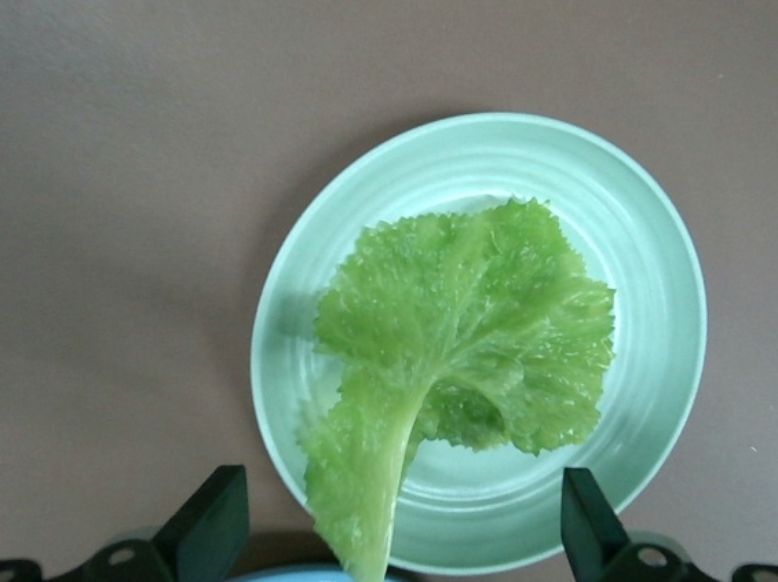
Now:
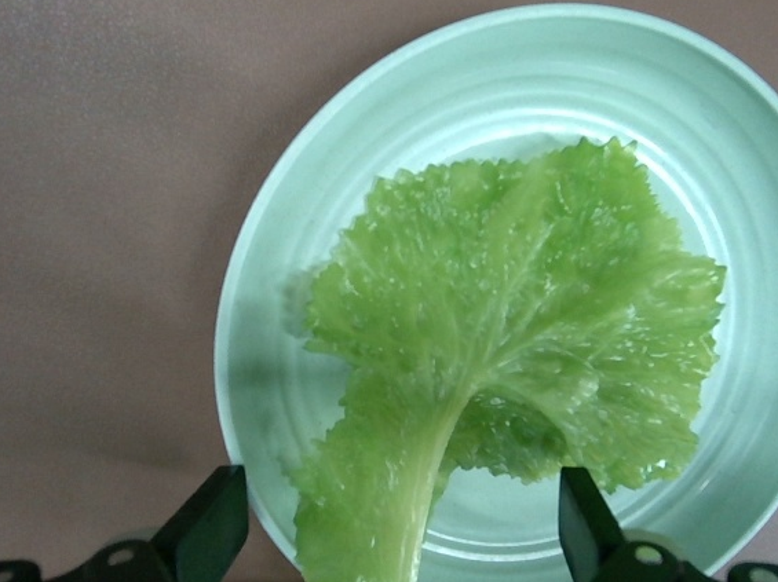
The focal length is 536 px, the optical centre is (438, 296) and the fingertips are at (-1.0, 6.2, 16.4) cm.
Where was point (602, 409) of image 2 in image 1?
[527, 393]
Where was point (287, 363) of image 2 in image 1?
[301, 362]
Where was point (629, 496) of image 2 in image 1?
[548, 455]
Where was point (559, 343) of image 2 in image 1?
[496, 345]
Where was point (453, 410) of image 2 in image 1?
[419, 395]
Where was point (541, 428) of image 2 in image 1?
[486, 409]
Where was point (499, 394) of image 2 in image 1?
[453, 383]
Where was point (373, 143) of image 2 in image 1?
[361, 204]
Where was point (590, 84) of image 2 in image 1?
[516, 160]
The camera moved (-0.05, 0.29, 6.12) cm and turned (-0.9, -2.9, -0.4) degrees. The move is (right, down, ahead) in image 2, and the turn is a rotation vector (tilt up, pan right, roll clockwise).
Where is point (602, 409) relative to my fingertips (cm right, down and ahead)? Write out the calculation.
In image 1: (527, 393)
Lens distortion: small
With the camera's turn undone = (527, 393) rotated by (0.9, 2.9, 0.4) degrees = (554, 386)
Parallax in x = 554 − 602 = -48 px
Pixels from centre = 554 − 438 = 116 px
Depth = (focal length × move right − pixels from centre × move ahead) / parallax = (536 × (-0.05) − 116 × 6.12) / (-48) = (-26.8 − 709.92) / (-48) = -736.72 / (-48) = 15.3 cm
Right of the camera = (x − centre x) × depth / focal length = (602 − 438) × 15.3 / 536 = 4.7 cm
Down from the camera = (y − centre y) × depth / focal length = (409 − 296) × 15.3 / 536 = 3.2 cm
Offset = (right, down, depth) − fingertips = (4.7, 3.2, 15.3) − (-1.0, 6.2, 16.4) = (5.7, -3.0, -1.1) cm
Is that point where the fingertips would close? no
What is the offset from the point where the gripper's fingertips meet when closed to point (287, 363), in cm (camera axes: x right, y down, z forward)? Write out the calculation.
In image 1: (301, 362)
Lens distortion: small
With the camera's turn undone = (301, 362) rotated by (0.9, 2.9, 0.4) degrees = (329, 352)
Parallax in x = 329 − 287 = 42 px
Pixels from centre = 329 − 438 = -109 px
Depth = (focal length × move right − pixels from centre × move ahead) / parallax = (536 × (-0.05) − (-109) × 6.12) / 42 = (-26.8 − (-667.08)) / 42 = 640.28 / 42 = 15.2 cm
Right of the camera = (x − centre x) × depth / focal length = (287 − 438) × 15.2 / 536 = -4.3 cm
Down from the camera = (y − centre y) × depth / focal length = (363 − 296) × 15.2 / 536 = 1.9 cm
Offset = (right, down, depth) − fingertips = (-4.3, 1.9, 15.2) − (-1.0, 6.2, 16.4) = (-3.3, -4.3, -1.2) cm
Is that point where the fingertips would close? no
